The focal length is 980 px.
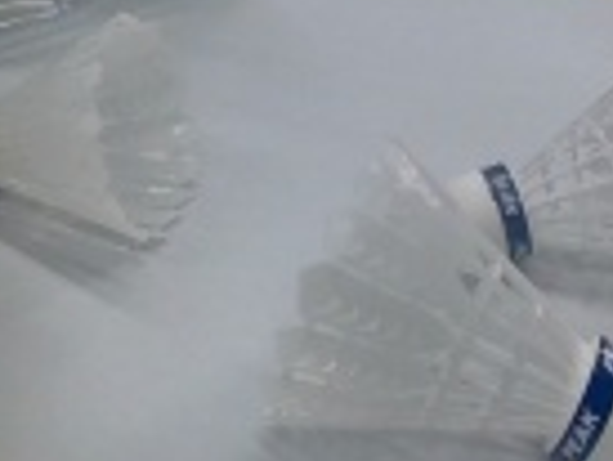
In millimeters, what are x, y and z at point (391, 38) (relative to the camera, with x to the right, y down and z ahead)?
(36, -83, 412)

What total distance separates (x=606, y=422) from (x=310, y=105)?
0.627 ft

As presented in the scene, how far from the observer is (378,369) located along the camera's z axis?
18.2cm

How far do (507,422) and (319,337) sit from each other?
0.041m

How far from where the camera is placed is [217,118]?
34.0 centimetres

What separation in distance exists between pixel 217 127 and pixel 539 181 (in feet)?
0.414

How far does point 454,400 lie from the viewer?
186mm

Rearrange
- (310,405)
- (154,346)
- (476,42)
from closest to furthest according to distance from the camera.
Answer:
(310,405) → (154,346) → (476,42)

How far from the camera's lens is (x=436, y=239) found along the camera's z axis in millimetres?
185

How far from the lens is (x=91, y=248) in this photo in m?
0.268

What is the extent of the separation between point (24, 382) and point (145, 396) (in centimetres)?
2.8

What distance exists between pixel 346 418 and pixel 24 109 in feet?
0.425

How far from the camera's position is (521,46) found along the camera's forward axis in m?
0.405

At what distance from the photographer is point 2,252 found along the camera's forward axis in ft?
0.872

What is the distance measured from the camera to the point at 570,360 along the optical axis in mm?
190

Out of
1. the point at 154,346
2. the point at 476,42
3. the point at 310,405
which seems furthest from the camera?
the point at 476,42

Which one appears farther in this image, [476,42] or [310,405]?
[476,42]

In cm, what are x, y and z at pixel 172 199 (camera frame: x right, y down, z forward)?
(-4.0, -1.0, 28.8)

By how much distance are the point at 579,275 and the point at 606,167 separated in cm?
3.3

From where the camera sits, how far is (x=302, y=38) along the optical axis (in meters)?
0.411

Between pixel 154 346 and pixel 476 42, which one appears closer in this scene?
pixel 154 346

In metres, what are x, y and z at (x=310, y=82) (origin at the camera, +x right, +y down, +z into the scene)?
(0.002, -0.057, 0.371)
